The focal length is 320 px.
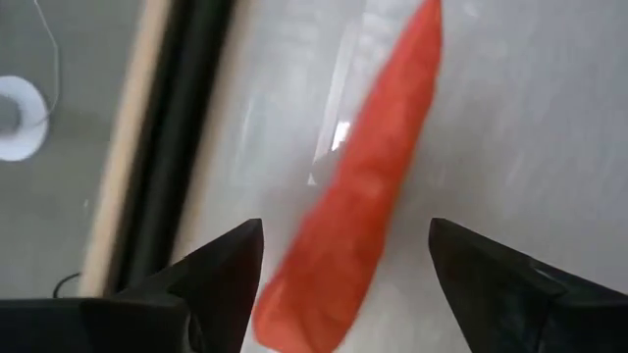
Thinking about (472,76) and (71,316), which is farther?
(472,76)

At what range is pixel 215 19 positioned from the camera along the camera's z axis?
0.452 feet

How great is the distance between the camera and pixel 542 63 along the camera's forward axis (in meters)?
0.127

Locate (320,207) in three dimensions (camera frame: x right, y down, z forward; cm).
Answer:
(0.1, 1.0, 11.7)

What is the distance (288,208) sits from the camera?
14.5cm

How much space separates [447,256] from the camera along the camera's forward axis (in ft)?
0.305

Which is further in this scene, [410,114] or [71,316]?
[410,114]

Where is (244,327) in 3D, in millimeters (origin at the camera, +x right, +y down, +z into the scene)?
(-20, 41, 88)

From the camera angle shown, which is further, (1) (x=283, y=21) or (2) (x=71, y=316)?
(1) (x=283, y=21)

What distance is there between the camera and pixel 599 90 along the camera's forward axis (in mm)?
125

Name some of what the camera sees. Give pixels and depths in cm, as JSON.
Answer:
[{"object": "carrot", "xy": [363, 186], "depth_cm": 11.3}]

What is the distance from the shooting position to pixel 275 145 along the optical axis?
0.474ft

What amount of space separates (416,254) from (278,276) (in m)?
0.062

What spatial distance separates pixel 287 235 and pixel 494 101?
0.105 meters

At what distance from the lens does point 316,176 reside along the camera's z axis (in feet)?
0.467

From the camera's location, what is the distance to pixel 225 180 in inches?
5.86

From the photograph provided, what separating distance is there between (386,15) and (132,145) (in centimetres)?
12.5

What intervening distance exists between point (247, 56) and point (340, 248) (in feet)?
0.310
